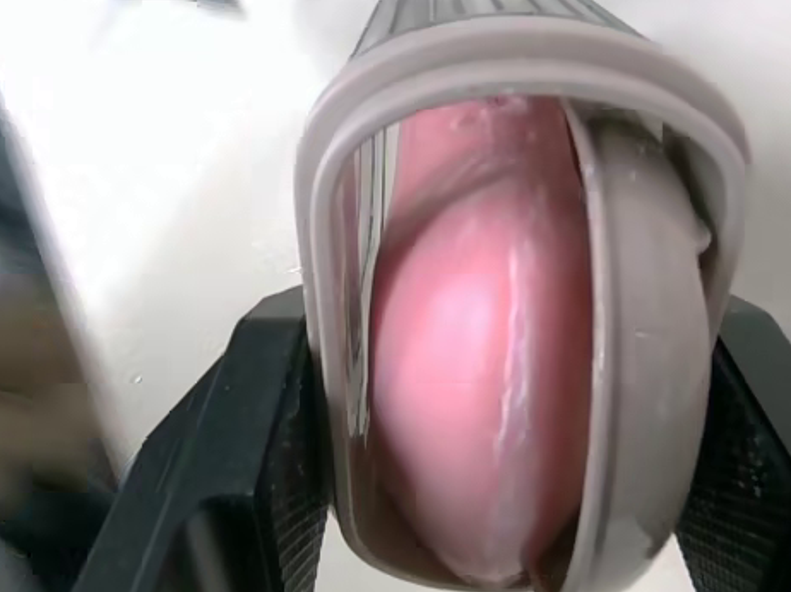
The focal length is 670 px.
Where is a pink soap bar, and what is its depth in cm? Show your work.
Position in the image: (481, 272)
Opposite edges: (372, 337), (590, 344)
Apparent size = sqrt((590 - 372)^2 + (344 - 337)^2) = 218 px
Actual size ≈ 2.0 cm
Depth = focal length * actual size / apparent size = 670 * 2.0 / 218 = 6.1 cm
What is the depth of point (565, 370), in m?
0.057
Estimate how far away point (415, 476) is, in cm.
6.2
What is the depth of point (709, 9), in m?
0.146
